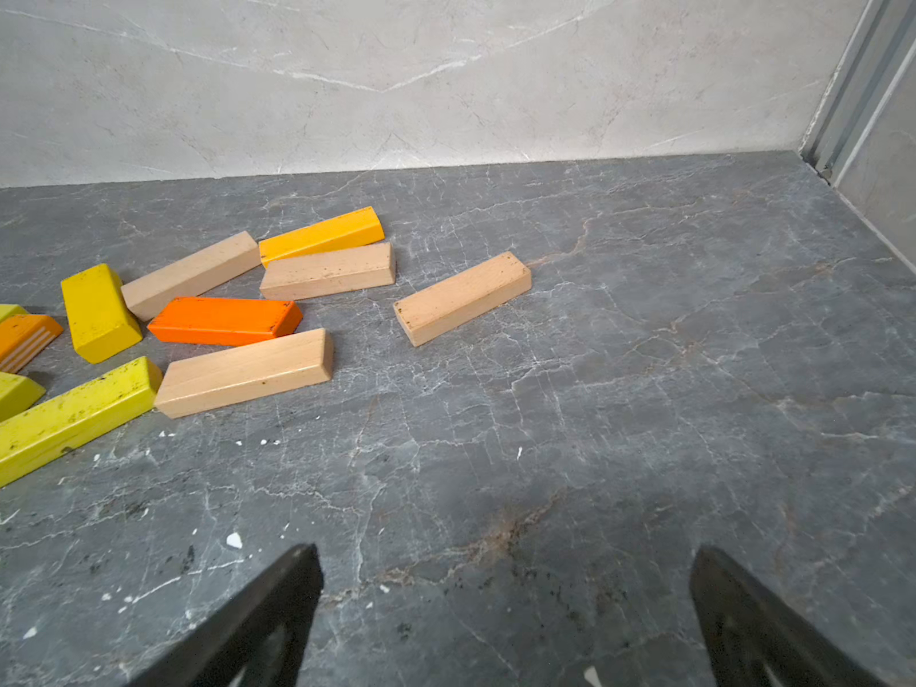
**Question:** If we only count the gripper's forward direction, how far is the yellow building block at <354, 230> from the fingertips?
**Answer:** around 243 millimeters

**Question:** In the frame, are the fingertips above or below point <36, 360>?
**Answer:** below

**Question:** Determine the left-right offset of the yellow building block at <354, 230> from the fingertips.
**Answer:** left 125 millimeters

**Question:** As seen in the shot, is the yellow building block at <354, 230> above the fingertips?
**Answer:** yes

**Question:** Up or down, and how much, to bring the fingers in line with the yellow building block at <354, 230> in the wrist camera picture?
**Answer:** up 27 millimeters

